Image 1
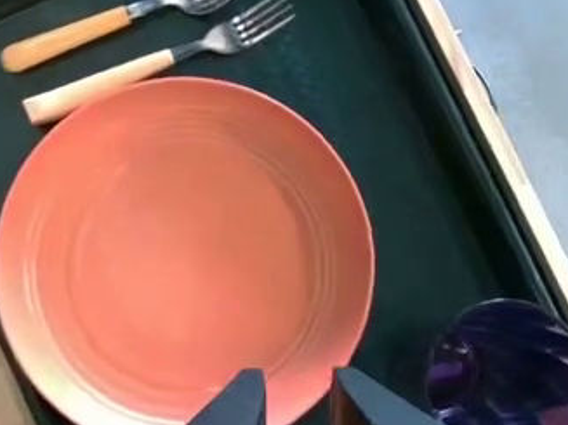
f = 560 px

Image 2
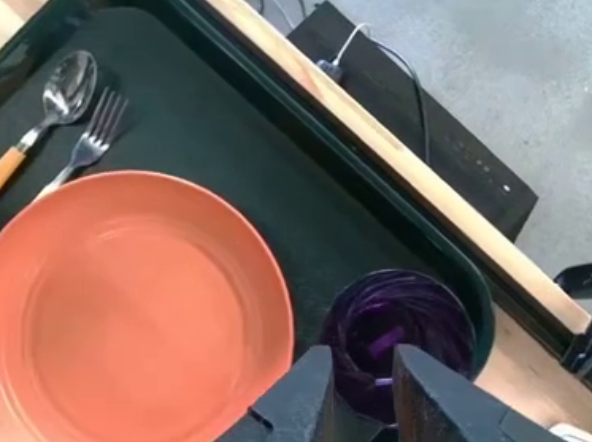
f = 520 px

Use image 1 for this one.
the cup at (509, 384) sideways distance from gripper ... Right: 6.5 inches.
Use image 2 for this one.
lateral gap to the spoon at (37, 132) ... Left: 9.6 inches.
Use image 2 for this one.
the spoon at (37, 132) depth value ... 16.6 inches.
